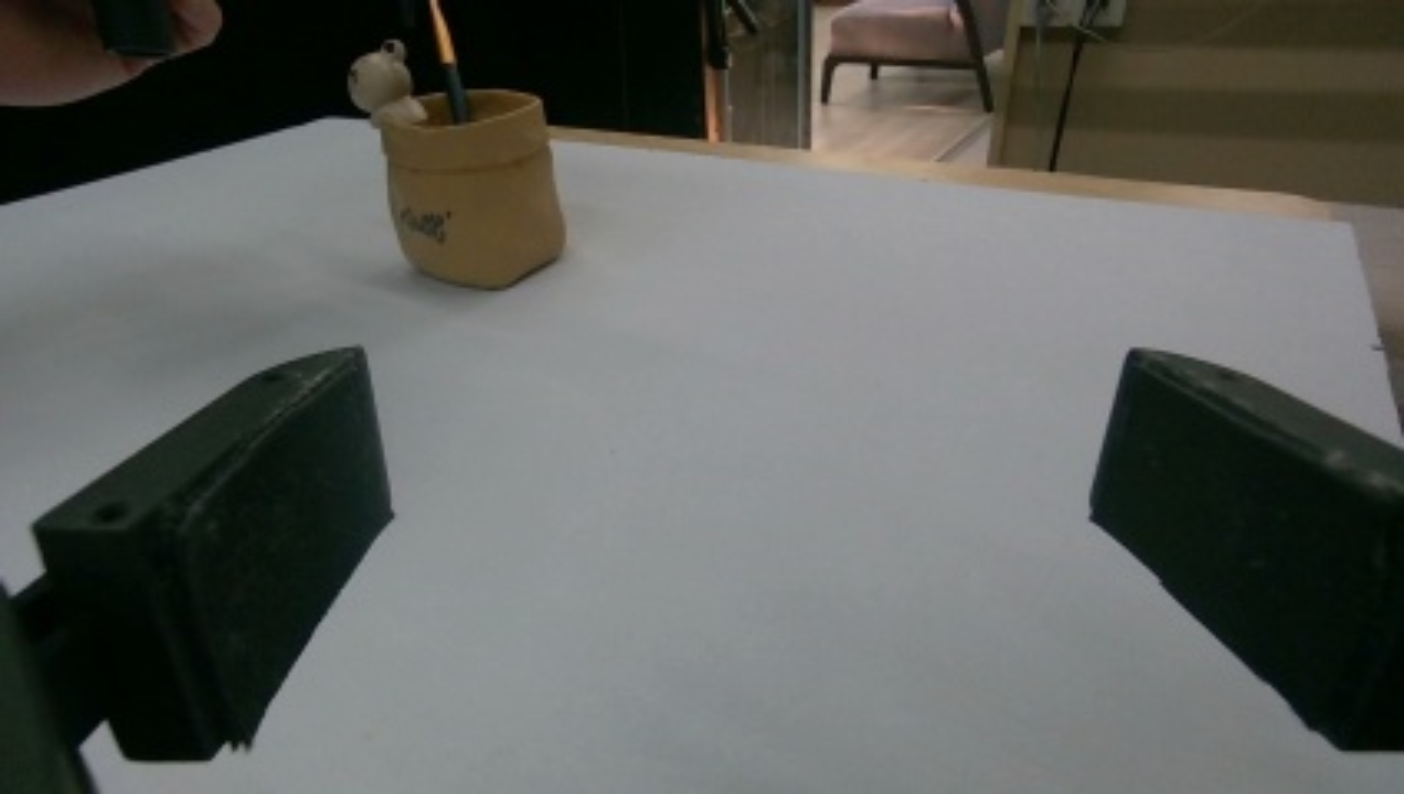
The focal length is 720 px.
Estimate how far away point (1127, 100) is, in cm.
132.2
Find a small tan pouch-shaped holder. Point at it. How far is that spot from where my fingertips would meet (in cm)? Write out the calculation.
Where the fingertips would meet: pixel (757, 437), depth ≈ 11.2 cm
Small tan pouch-shaped holder: pixel (475, 206), depth ≈ 32.0 cm
Ahead = object depth − fingertip depth = 32.0 − 11.2 = 20.8 cm
Right of the fingertips ≈ -10.9 cm
Down from the fingertips ≈ -9.1 cm
Distance = √(ahead² + right² + down²) = √(20.8² + (-10.9)² + (-9.1)²) = 25.2 cm
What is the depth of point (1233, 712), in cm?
14.4
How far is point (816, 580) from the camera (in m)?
0.18
